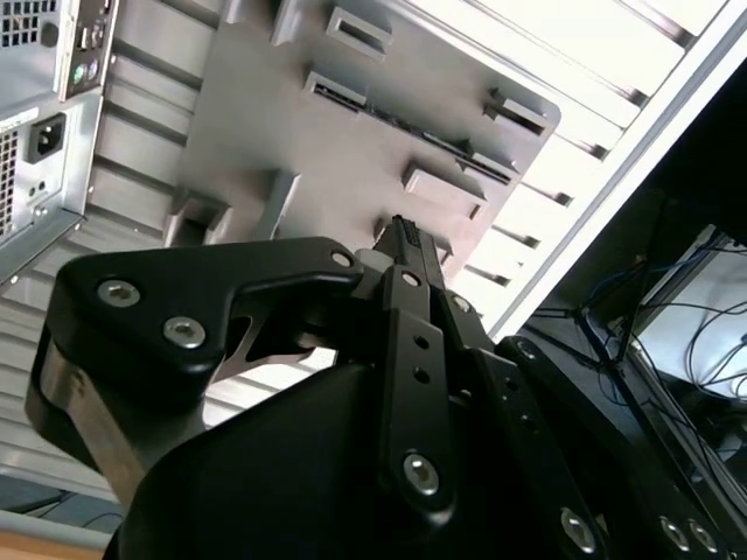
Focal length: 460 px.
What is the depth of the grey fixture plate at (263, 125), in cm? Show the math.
Actual size ≈ 22.7 cm
Edges: (197, 106), (536, 156)
Size in pixels = √((536 − 197)² + (156 − 106)²) = 343 px
Depth = focal length × actual size / size in pixels = 460 × 22.7 / 343 = 30.4 cm
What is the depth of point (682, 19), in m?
0.276
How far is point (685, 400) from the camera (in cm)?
148.6
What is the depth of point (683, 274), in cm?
119.4
